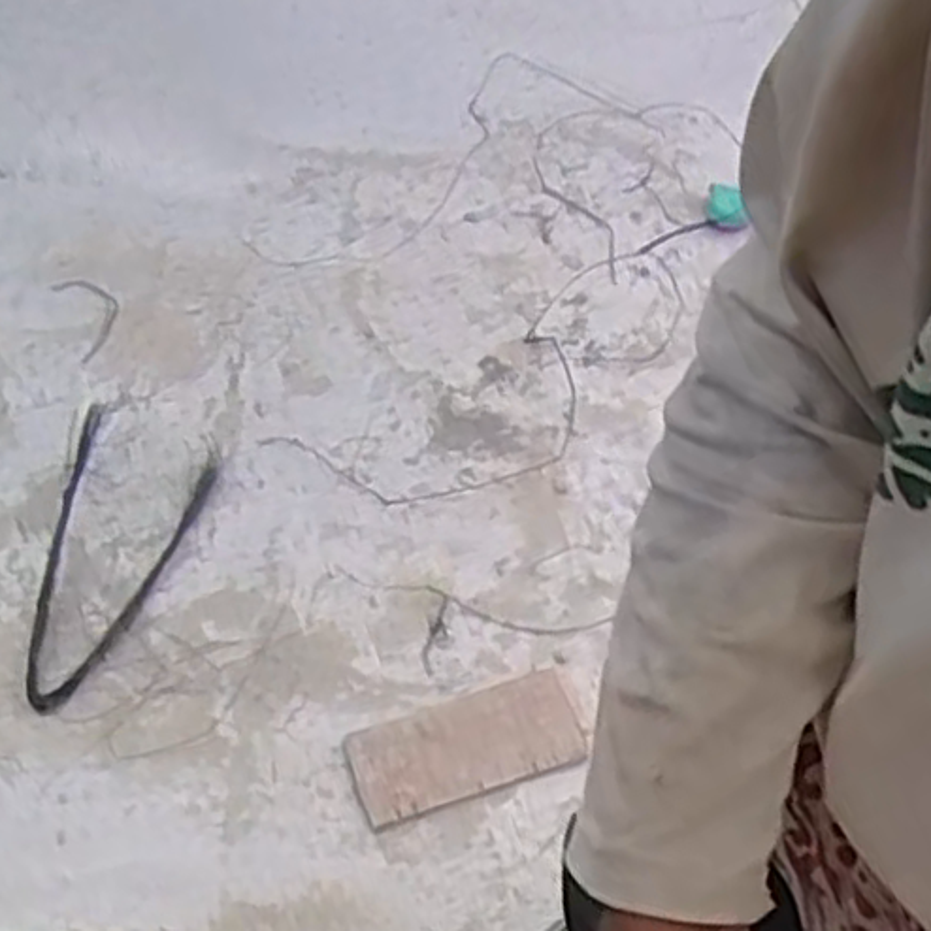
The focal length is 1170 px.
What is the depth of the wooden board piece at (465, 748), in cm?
150.3
